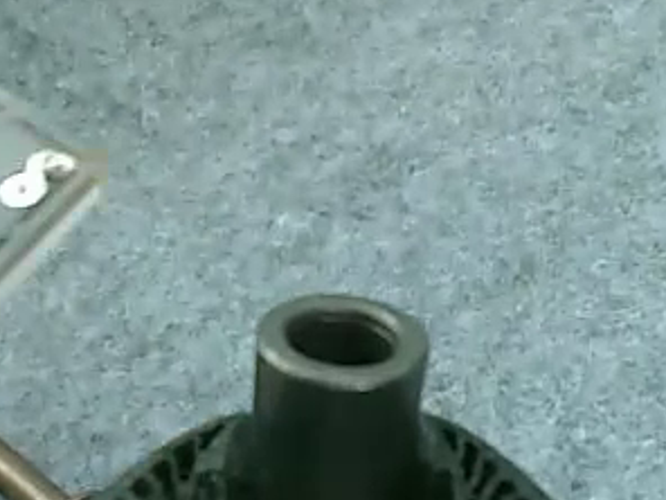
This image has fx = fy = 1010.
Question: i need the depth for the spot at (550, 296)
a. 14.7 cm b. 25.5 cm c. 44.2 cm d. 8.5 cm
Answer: b

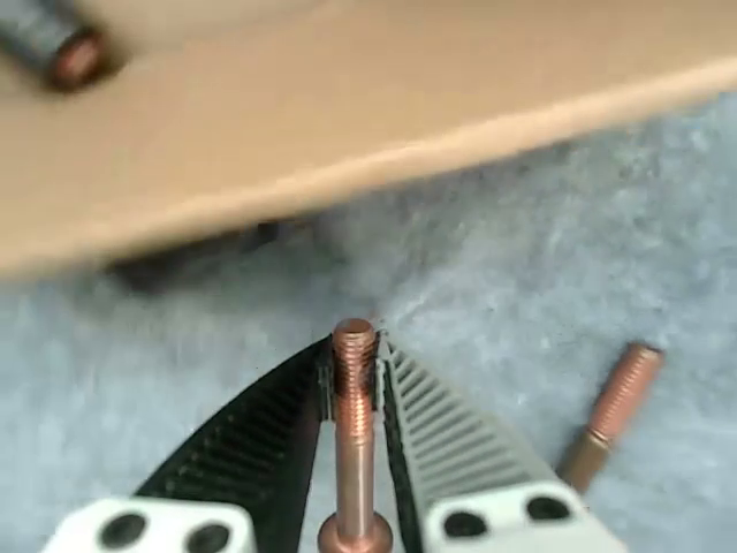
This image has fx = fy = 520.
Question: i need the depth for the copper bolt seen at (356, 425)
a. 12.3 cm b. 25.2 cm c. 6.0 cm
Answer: a

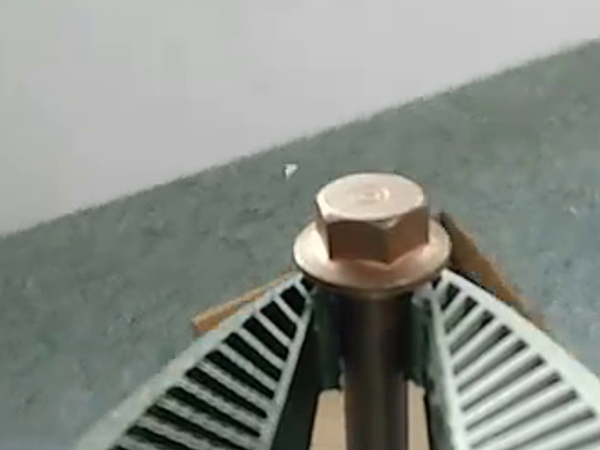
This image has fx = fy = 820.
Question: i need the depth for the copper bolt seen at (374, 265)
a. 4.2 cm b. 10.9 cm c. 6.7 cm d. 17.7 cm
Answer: b

